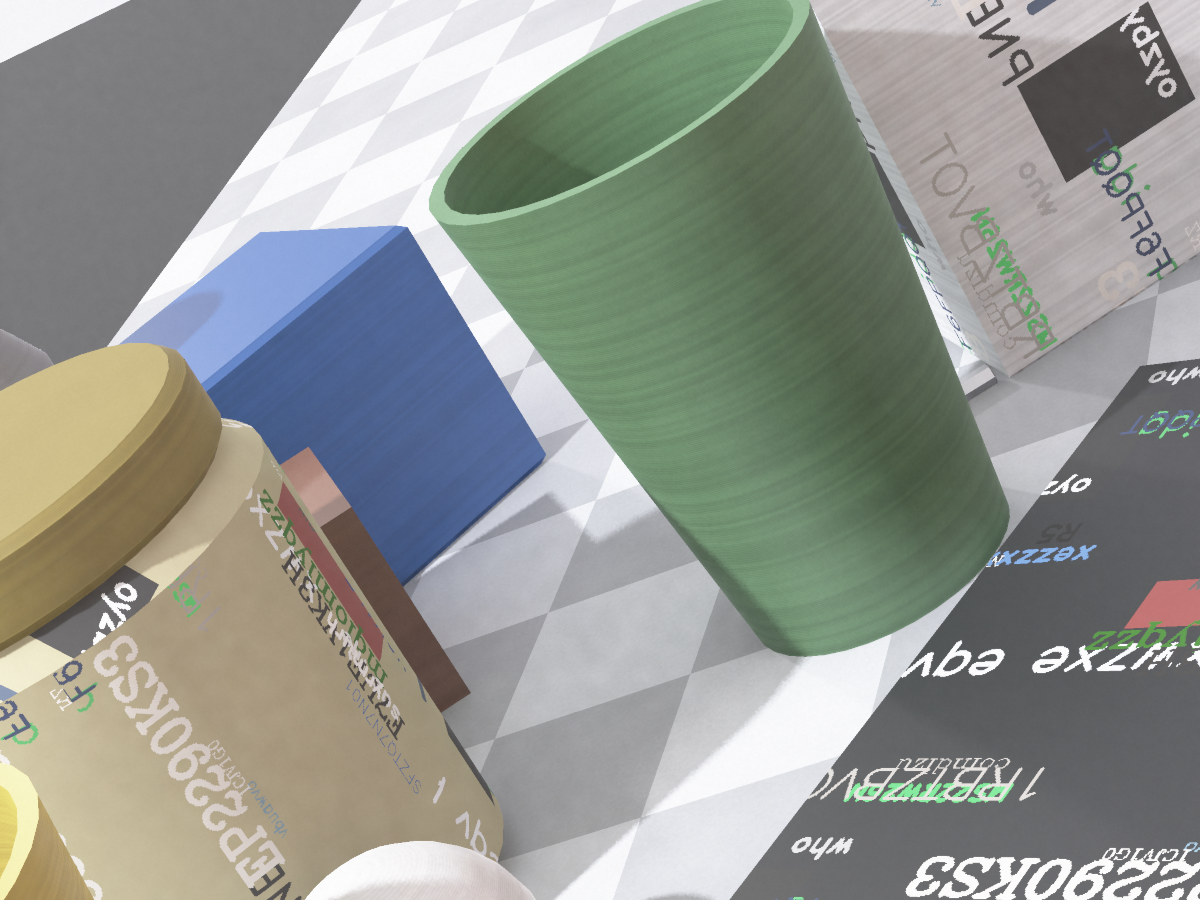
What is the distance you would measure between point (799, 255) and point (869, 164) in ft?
0.088

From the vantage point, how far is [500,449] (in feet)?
2.156

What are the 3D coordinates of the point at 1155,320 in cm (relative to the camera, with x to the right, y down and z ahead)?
(10.4, -2.4, 57.1)

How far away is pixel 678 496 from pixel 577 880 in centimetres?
6.6

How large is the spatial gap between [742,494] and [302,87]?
59.3 centimetres

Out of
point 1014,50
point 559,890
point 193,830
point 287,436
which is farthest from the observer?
point 287,436

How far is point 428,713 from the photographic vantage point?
0.510 meters

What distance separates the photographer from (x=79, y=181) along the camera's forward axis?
14.792ft

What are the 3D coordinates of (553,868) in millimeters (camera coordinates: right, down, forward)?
(-8, 70, 512)

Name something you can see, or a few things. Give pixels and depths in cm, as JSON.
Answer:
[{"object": "cup", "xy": [738, 317], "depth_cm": 48.9}]

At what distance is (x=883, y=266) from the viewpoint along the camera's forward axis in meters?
0.504

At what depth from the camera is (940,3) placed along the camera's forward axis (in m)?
0.557

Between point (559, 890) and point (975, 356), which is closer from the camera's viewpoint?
point (559, 890)

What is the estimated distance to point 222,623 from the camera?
46.9 cm

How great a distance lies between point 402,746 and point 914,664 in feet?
0.275

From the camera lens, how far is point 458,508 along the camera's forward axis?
0.652m

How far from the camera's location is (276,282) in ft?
2.136

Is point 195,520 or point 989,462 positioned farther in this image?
point 989,462
